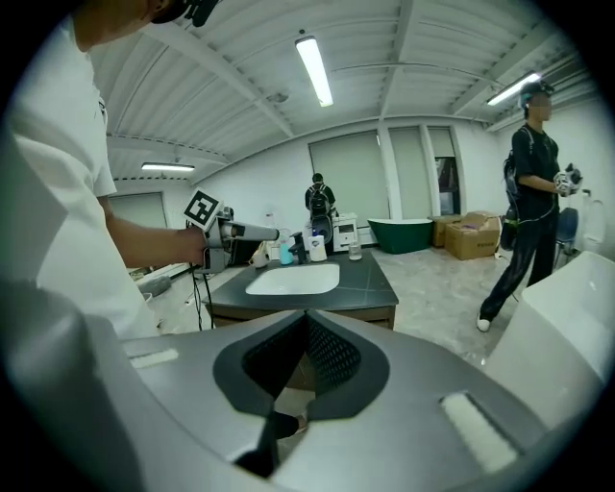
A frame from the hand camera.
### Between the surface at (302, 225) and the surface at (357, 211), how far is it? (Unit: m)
1.31

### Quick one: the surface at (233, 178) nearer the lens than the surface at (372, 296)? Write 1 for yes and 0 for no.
0

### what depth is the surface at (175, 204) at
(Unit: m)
3.50

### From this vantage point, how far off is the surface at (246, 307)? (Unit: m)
0.49

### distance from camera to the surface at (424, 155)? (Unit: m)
2.43

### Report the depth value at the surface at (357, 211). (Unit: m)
3.10

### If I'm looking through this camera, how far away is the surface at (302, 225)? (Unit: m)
3.41

